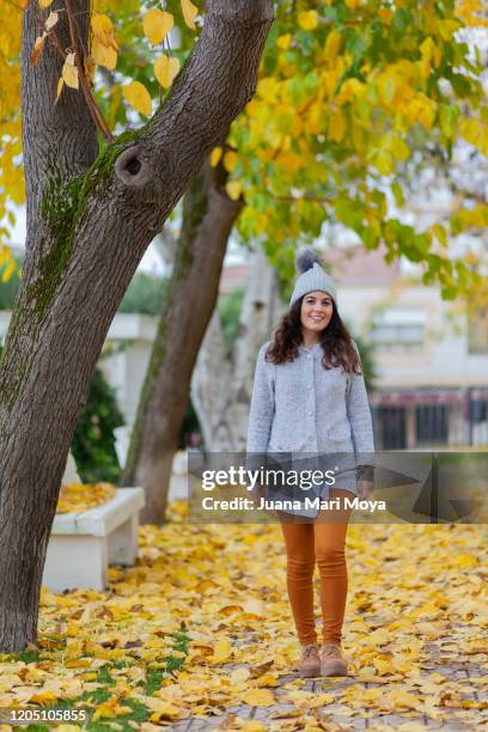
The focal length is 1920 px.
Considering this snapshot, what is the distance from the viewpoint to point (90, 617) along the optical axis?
1078 centimetres

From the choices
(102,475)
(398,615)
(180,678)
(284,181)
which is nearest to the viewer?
(180,678)

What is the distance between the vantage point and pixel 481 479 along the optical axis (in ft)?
79.6

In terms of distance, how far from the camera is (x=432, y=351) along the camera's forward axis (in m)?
71.0

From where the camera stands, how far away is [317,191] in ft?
92.5

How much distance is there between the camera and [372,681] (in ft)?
27.6

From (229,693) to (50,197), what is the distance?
8.96 feet

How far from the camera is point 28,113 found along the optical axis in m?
9.71

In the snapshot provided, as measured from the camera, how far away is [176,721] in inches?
298

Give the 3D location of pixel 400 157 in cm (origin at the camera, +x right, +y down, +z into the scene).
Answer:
(109, -146, 1342)

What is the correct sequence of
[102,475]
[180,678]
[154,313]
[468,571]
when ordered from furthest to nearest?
1. [154,313]
2. [102,475]
3. [468,571]
4. [180,678]

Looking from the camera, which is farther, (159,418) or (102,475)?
(102,475)

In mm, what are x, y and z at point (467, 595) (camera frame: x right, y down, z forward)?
(1337, 1373, 11525)

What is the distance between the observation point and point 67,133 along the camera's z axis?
9682mm

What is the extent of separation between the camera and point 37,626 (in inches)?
398

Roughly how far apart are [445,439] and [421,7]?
139ft

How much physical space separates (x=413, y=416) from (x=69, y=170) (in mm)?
52494

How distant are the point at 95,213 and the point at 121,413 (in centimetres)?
1531

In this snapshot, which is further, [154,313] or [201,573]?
[154,313]

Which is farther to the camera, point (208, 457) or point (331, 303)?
point (208, 457)

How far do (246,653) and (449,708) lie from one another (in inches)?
82.3

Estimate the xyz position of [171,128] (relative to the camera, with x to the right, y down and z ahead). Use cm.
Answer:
(-34, -111, 896)

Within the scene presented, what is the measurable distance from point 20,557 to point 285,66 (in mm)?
7710
